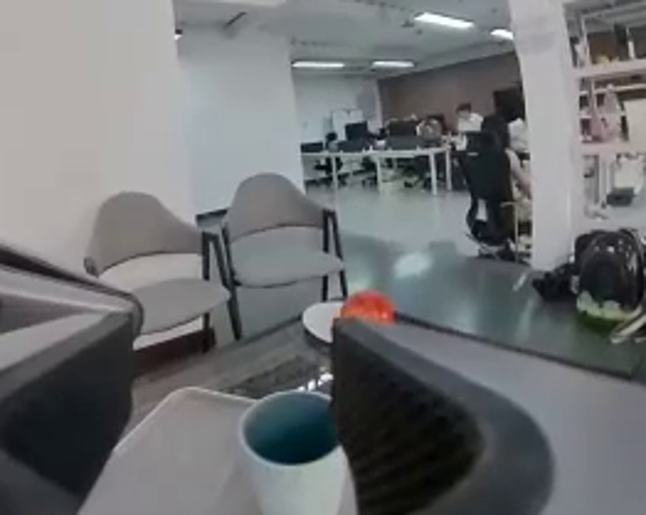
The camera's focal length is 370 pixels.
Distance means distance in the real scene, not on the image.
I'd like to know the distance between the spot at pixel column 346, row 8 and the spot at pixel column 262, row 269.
378.6cm.
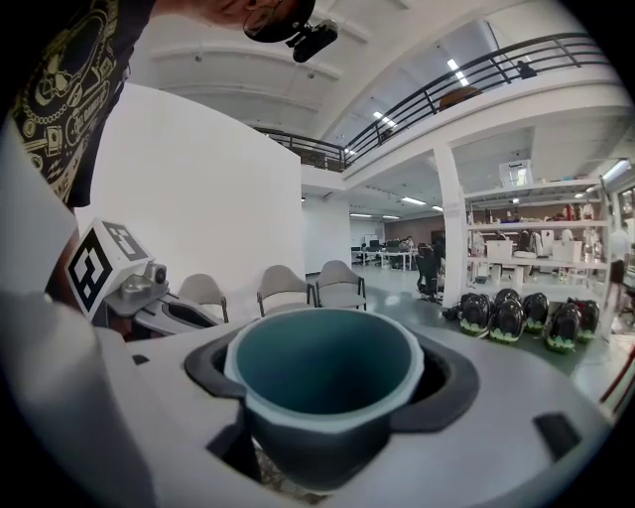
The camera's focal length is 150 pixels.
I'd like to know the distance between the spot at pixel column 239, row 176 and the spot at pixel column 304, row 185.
216.0cm.
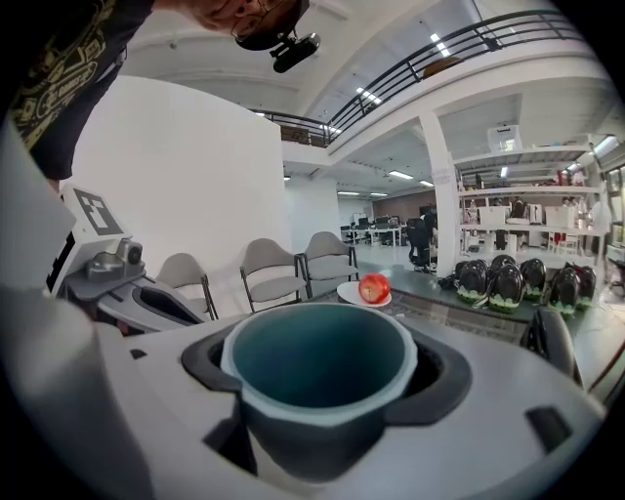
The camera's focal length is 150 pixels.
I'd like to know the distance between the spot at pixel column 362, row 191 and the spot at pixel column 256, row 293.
545.7cm.
